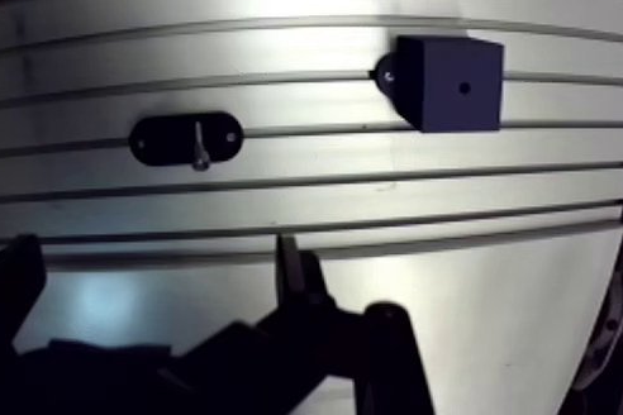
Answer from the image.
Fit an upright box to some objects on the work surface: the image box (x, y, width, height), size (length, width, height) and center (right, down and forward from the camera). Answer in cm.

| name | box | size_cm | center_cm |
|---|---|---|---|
| dark blue box | [393, 35, 111, 98] | [8.6, 7.6, 7.0] | [11.7, -11.1, 40.5] |
| black oval plate | [129, 111, 115, 55] | [10.4, 4.3, 1.8] | [-11.2, -6.2, 42.2] |

